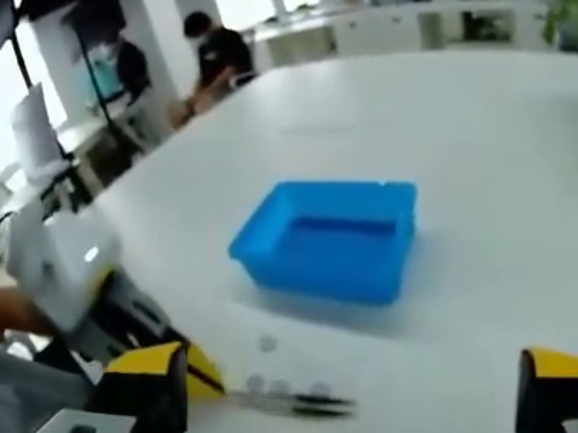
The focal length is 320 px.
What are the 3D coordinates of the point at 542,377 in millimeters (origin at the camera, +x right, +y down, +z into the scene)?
(71, 51, 65)

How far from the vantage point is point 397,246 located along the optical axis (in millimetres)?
259

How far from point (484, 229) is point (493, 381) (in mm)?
171

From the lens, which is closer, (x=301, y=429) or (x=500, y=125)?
(x=301, y=429)

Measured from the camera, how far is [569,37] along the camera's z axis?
1.222m

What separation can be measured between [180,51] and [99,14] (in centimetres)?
220.5

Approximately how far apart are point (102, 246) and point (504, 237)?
35.7cm

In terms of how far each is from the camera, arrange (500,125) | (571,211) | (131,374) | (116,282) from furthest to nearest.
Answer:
(500,125)
(571,211)
(116,282)
(131,374)

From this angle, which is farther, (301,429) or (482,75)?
(482,75)

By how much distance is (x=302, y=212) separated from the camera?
40.7 centimetres

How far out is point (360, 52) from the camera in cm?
243.8

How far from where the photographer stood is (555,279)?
21.9 centimetres

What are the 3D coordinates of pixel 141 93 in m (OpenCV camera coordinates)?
(-1.171, -0.895, 2.181)

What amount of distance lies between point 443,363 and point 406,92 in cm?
60.2

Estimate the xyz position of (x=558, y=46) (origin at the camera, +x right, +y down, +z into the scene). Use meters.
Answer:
(1.654, -1.074, 1.295)

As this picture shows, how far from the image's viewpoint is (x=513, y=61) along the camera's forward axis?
65.1cm

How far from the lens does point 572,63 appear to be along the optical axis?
561 mm

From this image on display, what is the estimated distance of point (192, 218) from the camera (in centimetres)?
51.1

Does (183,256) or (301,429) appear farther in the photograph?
(183,256)

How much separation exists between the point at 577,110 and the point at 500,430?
1.875ft

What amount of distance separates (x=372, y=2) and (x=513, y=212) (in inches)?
199.29

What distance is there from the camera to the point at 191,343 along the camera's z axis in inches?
9.96

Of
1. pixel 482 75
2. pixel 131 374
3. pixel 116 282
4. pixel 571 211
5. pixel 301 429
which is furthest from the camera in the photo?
pixel 482 75
